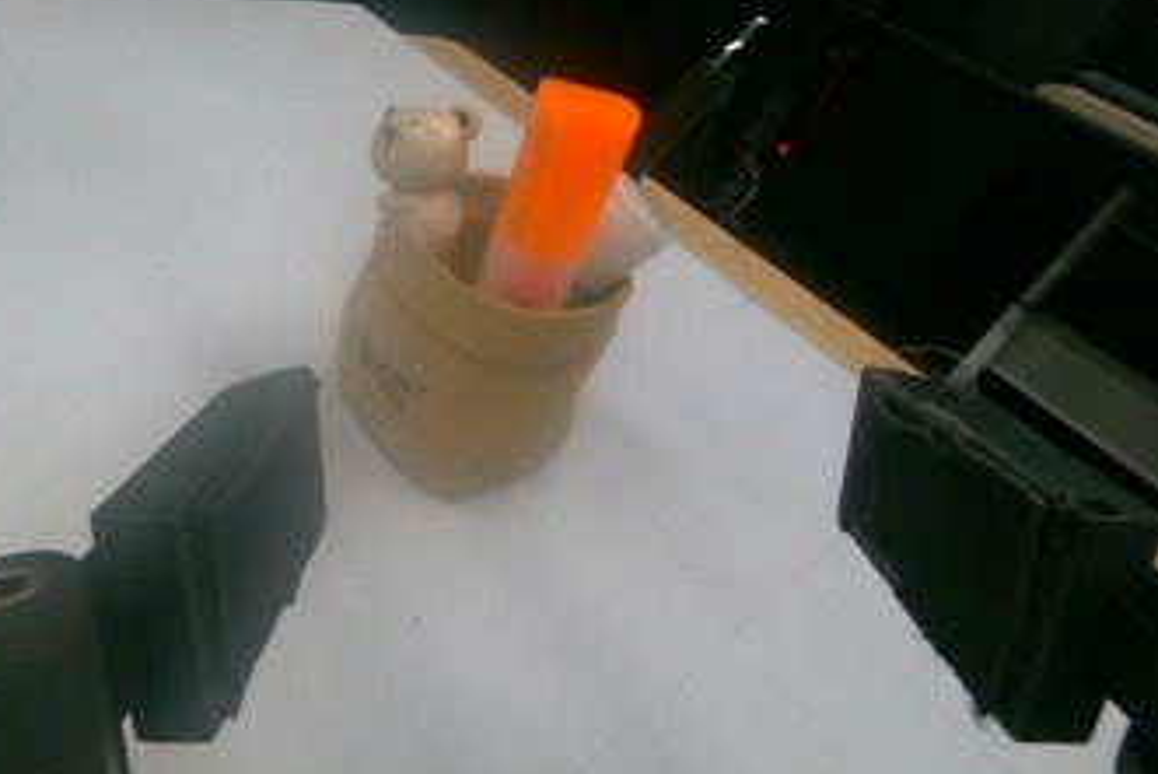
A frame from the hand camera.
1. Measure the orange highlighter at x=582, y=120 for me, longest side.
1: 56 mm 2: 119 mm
1
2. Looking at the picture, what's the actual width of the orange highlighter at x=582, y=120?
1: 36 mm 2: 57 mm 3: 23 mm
3
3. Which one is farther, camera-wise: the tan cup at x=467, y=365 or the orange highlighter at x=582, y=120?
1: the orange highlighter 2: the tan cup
2
